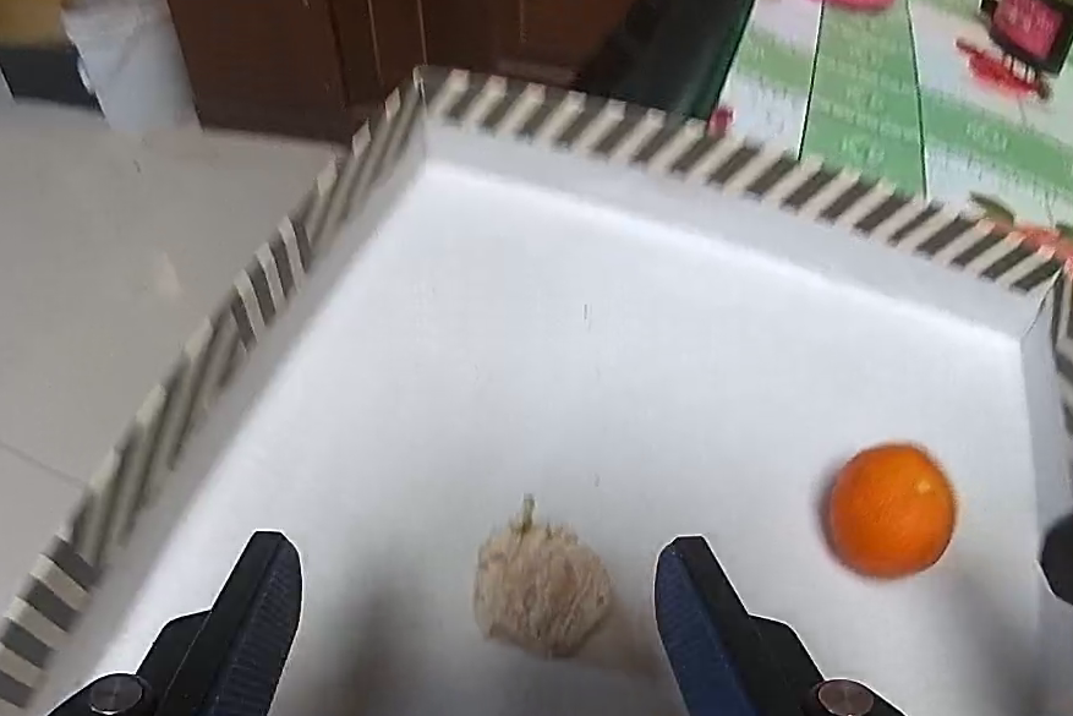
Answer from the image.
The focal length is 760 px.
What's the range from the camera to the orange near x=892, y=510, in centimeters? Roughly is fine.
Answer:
15 cm
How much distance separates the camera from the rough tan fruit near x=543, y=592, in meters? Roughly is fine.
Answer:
0.16 m
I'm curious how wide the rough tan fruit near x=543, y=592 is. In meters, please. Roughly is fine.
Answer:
0.03 m
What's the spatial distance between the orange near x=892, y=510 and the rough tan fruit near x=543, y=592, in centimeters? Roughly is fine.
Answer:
8 cm
